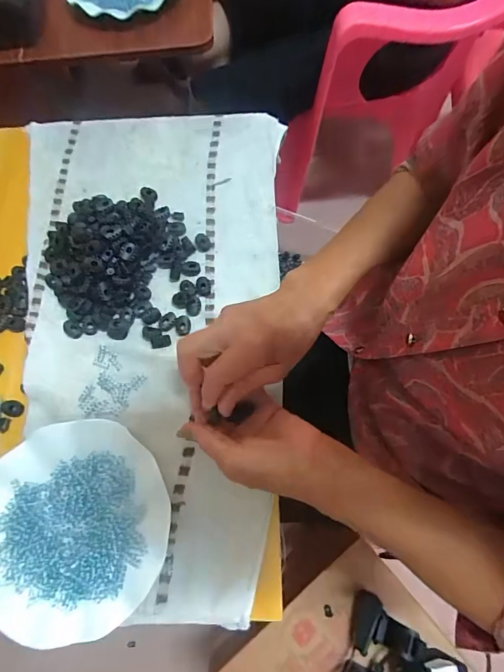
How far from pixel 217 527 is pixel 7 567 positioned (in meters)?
0.19

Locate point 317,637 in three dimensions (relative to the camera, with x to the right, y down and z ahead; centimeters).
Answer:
(9.4, 44.2, 55.5)

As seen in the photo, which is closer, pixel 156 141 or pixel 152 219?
pixel 152 219

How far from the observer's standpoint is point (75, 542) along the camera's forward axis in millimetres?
337

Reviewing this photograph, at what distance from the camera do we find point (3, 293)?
435 millimetres

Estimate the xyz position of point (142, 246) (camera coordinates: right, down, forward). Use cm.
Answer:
(-13.1, -10.7, 43.8)

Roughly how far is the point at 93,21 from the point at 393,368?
2.069 ft

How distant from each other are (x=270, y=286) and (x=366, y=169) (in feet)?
3.10

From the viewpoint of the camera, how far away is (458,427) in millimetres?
312

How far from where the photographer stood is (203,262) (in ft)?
1.47

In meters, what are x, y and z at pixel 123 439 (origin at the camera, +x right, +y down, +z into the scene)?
(-0.129, 0.103, 0.365)

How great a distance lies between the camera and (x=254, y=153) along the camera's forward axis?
1.676ft

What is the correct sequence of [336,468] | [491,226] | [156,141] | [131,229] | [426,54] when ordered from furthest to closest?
[426,54], [156,141], [131,229], [336,468], [491,226]

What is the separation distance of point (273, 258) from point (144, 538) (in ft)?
1.07

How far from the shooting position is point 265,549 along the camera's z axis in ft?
1.16

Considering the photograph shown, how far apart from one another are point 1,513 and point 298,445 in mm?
289

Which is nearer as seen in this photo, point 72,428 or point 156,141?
point 72,428

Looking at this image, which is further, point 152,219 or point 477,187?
point 152,219

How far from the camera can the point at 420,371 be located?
328 millimetres

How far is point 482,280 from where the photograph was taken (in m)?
0.27

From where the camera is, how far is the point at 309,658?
21.57 inches

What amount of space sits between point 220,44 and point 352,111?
1.027 feet

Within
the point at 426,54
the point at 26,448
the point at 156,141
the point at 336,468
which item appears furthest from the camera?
the point at 426,54
